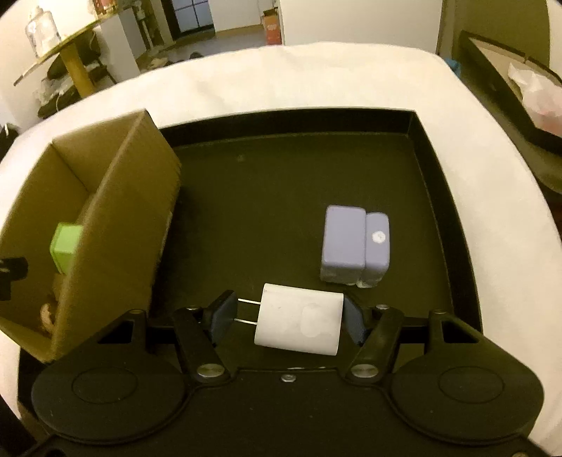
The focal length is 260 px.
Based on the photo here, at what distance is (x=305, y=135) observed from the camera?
27.3cm

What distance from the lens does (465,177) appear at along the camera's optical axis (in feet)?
0.751

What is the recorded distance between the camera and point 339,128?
0.266 m

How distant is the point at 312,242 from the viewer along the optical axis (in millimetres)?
207

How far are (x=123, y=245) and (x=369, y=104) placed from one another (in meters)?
0.329

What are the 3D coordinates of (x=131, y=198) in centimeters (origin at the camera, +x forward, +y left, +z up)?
(15.9, 11.0, 2.4)

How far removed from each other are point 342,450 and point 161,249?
0.199m

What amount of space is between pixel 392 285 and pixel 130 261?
0.188m

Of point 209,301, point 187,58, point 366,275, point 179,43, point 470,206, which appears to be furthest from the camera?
point 179,43

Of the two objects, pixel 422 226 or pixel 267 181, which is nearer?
pixel 422 226

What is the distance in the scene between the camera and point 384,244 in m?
0.159

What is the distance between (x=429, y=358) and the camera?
5.5cm

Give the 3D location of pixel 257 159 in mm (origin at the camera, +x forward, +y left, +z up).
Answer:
(262, 32, 75)

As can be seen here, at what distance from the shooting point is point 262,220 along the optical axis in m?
0.222

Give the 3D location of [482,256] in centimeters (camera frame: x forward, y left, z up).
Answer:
(18.1, -16.9, -2.1)

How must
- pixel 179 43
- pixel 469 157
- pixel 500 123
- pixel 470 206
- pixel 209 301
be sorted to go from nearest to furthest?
1. pixel 209 301
2. pixel 470 206
3. pixel 469 157
4. pixel 500 123
5. pixel 179 43

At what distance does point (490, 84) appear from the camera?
346 mm

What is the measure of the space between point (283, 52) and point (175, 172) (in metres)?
0.417

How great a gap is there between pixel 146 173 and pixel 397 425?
208 mm

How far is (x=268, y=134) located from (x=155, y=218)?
6.20 inches

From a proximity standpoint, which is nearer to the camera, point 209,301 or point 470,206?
point 209,301

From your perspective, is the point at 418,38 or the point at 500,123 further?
the point at 418,38

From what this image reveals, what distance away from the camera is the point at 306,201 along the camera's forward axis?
0.228 meters
